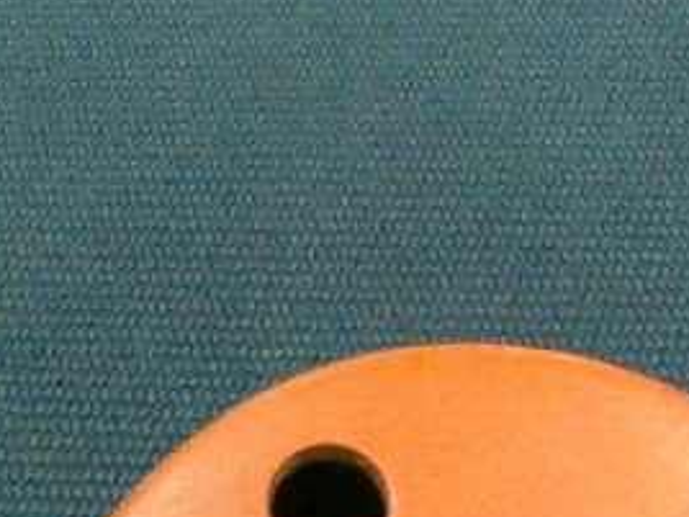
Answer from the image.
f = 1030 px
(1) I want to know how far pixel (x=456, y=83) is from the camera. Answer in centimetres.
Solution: Somewhere near 18.5 cm.
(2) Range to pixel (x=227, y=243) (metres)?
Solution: 0.164 m from the camera.
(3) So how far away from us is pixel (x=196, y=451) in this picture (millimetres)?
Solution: Somewhere near 74 mm.
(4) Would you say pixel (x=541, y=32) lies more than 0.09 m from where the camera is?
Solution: yes
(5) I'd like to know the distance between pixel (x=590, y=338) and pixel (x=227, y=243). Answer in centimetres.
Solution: Roughly 5.7 cm.
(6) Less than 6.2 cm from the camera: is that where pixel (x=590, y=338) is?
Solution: no
